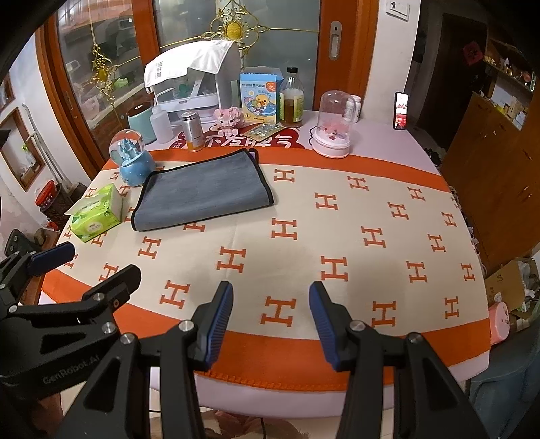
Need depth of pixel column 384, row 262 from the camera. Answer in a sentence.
Measured from the camera, pixel column 384, row 262 is 337 mm away.
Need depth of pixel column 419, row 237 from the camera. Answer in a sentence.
Measured from the camera, pixel column 419, row 237 is 365 mm away.
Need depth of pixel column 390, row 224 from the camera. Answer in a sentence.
Measured from the camera, pixel column 390, row 224 is 384 mm away.
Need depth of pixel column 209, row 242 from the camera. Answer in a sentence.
Measured from the camera, pixel column 209, row 242 is 366 mm away.
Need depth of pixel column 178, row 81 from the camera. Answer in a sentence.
Measured from the camera, pixel column 178, row 81 is 525 mm away.
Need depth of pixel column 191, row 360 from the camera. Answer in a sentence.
Measured from the camera, pixel column 191, row 360 is 66 mm away.
